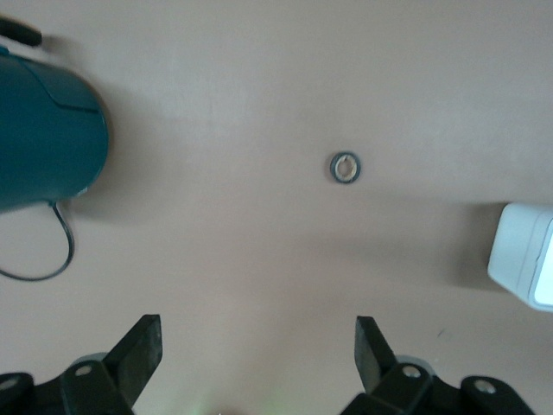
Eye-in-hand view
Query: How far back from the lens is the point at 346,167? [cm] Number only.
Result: 57.8
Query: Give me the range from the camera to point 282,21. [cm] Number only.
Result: 53.4
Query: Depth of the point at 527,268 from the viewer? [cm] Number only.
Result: 49.9
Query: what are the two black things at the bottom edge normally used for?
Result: They are gripper fingers, used for grasping and holding objects.
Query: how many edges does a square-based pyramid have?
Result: Eight edges
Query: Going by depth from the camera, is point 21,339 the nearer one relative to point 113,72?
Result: No
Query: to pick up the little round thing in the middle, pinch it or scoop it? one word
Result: Pinch
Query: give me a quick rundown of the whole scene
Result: A pale, plain surface has a small dark-rimmed round item with a metallic-looking centre near the middle. A teal object with a thin dark loop is cut off on the left, and a whitish rounded box-like object is cut off on the right. Two black gripper fingers come in from the bottom.
